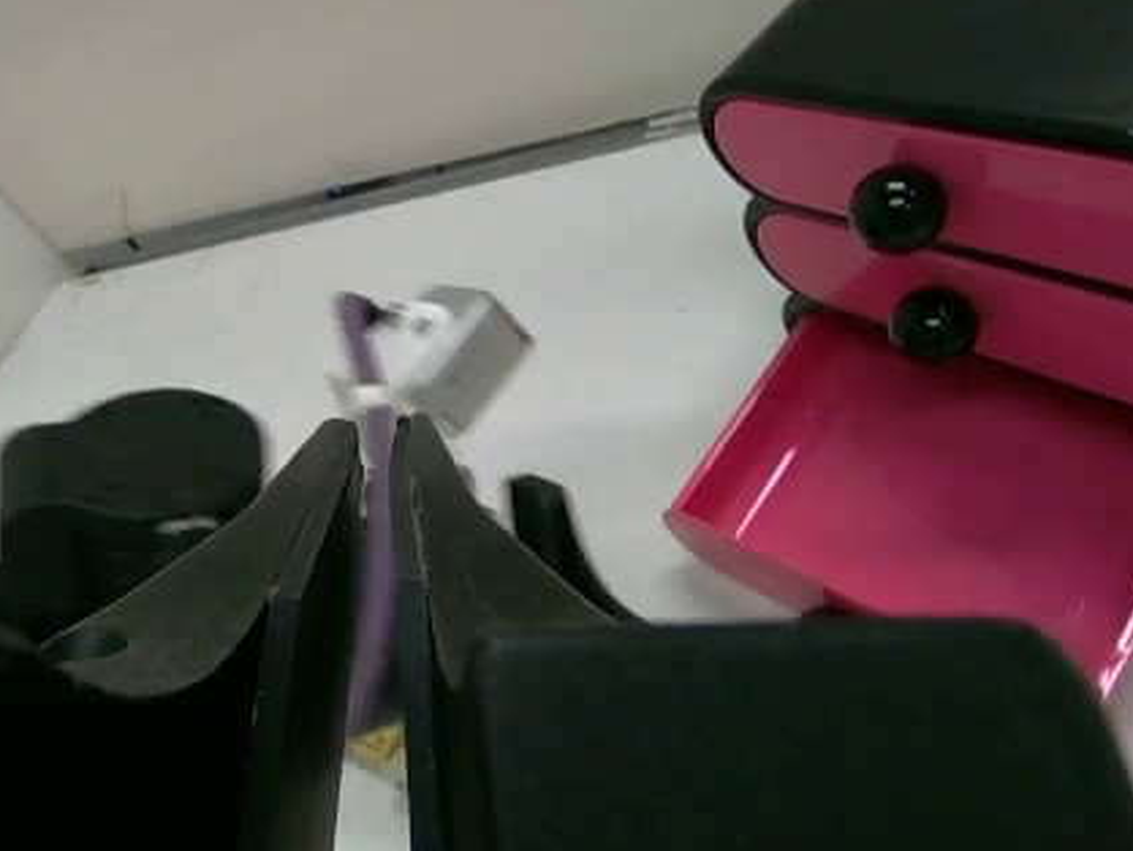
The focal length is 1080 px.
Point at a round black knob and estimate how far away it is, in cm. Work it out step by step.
Position in the image: (895, 202)
Endpoints: (897, 167), (897, 254)
Size in the image = 254 - 167 = 87 px
Actual size ≈ 2.9 cm
Depth = focal length · actual size / size in the image = 1080 · 2.9 / 87 = 36.0 cm
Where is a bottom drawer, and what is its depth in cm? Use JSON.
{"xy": [878, 482], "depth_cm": 44.1}
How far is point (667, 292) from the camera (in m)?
0.614
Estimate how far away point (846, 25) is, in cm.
38.8
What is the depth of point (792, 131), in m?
0.391
